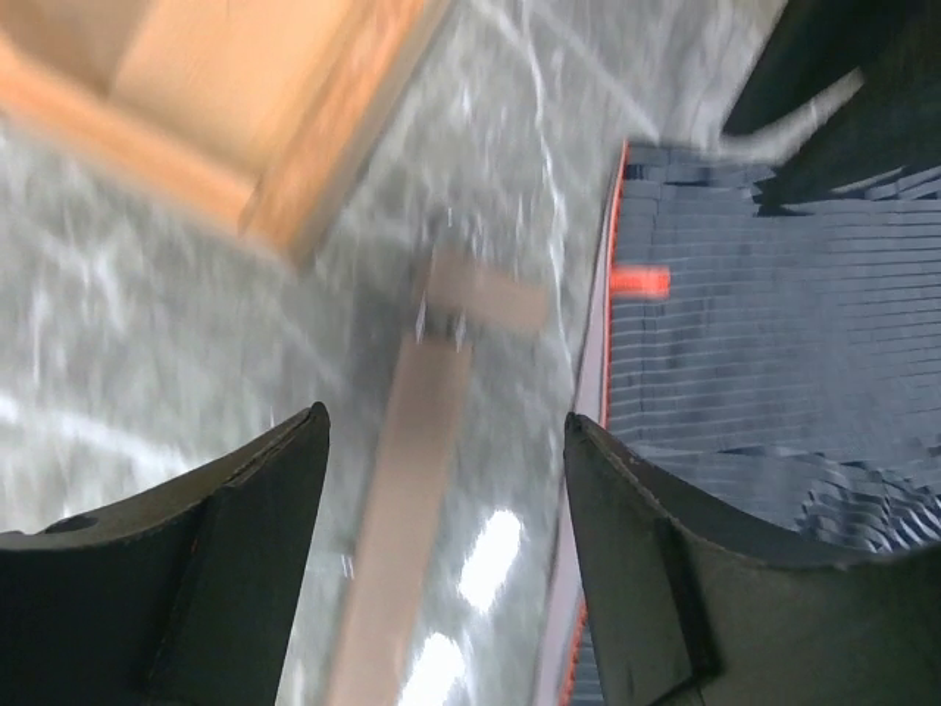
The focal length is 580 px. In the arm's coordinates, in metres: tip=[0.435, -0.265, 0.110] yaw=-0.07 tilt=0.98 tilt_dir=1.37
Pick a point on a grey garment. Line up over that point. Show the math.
Grey garment: at (780, 386)
Spot straight below the gripper: (413, 416)
Offset right in the picture ~ 0.178 m
Offset up in the picture ~ 0.016 m
Picture right, in the arm's axes = (cos(yaw), sin(yaw)) = (cos(-0.07), sin(-0.07)) = (0.998, -0.070)
Picture up, in the arm's axes = (-sin(yaw), cos(yaw)) = (0.070, 0.998)
Move = offset right * picture right + offset up * picture up = 0.178 * (0.998, -0.070) + 0.016 * (0.070, 0.998) = (0.179, 0.004) m
Goal = tip + move = (0.435, -0.265) + (0.179, 0.004) = (0.614, -0.261) m
Distance to move = sqrt(0.179**2 + 0.004**2) = 0.179 m
Lined up to begin with (within 0.02 m)? 0.179 >= 0.02, so no
